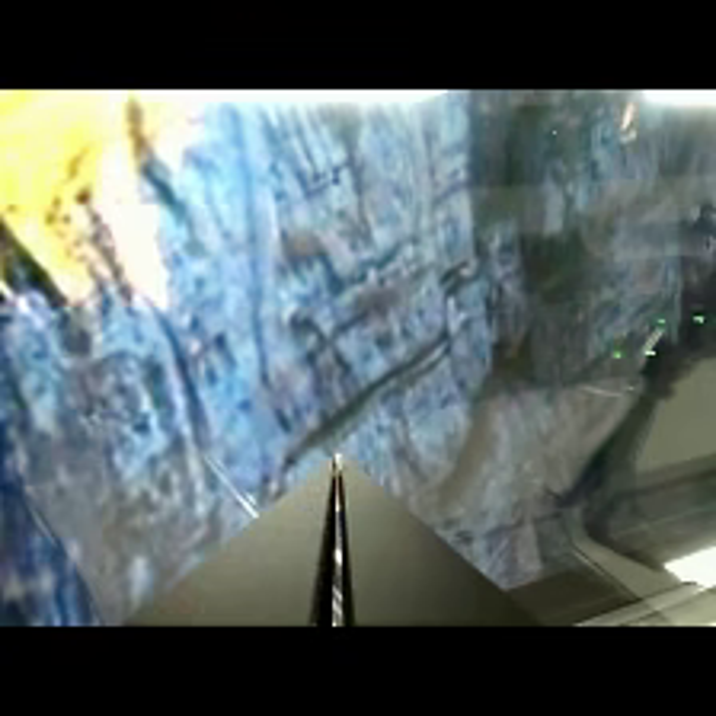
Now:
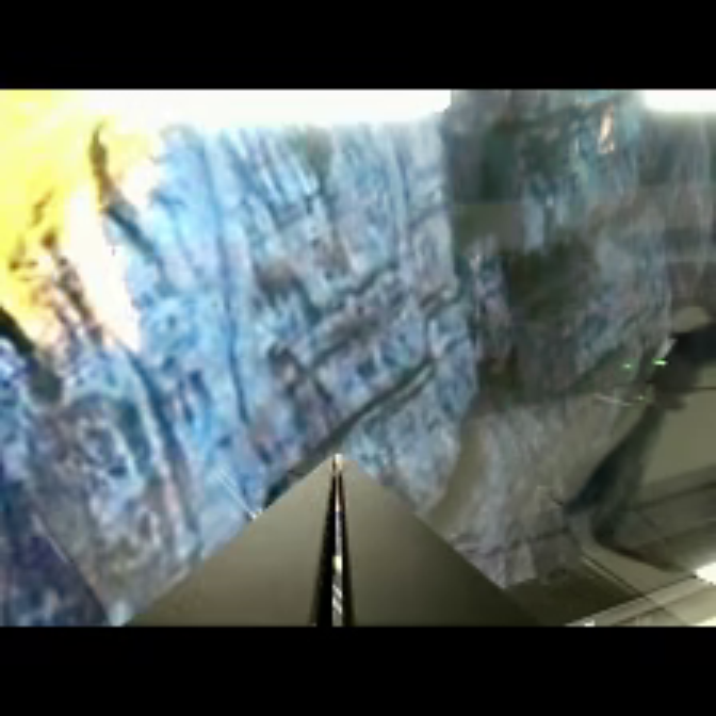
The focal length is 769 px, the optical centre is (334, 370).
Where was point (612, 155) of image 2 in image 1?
[632, 143]
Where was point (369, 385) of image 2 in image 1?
[386, 357]
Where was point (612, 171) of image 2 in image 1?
[632, 159]
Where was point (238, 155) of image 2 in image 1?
[269, 121]
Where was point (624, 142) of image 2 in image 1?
[646, 131]
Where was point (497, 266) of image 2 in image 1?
[515, 250]
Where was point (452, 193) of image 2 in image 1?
[475, 172]
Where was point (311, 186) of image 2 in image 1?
[339, 157]
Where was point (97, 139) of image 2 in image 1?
[132, 99]
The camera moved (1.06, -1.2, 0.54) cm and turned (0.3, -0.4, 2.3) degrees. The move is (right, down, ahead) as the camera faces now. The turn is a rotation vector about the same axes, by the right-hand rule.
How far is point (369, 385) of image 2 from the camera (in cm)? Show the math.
Same point in image 1: (386, 357)
Lens distortion: small
With the camera's turn undone = (386, 357) rotated by (-0.3, 0.4, -2.3) degrees = (391, 359)
Parallax in y = 359 − 385 = -26 px
Pixels from centre = 359 − 370 = -11 px
Depth = (focal length × move down − pixels from centre × move ahead) / parallax = (769 × (-1.2) − (-11) × 0.54) / (-26) = (-922.8 − (-5.94)) / (-26) = -916.86 / (-26) = 35.3 cm
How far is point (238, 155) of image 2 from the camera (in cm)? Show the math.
Same point in image 1: (269, 121)
Lens distortion: small
With the camera's turn undone = (269, 121) rotated by (-0.3, 0.4, -2.3) degrees = (265, 128)
Parallax in x = 265 − 238 = 27 px
Pixels from centre = 265 − 334 = -69 px
Depth = (focal length × move right − pixels from centre × move ahead) / parallax = (769 × 1.06 − (-69) × 0.54) / 27 = (815.14 − (-37.26)) / 27 = 852.4 / 27 = 31.6 cm
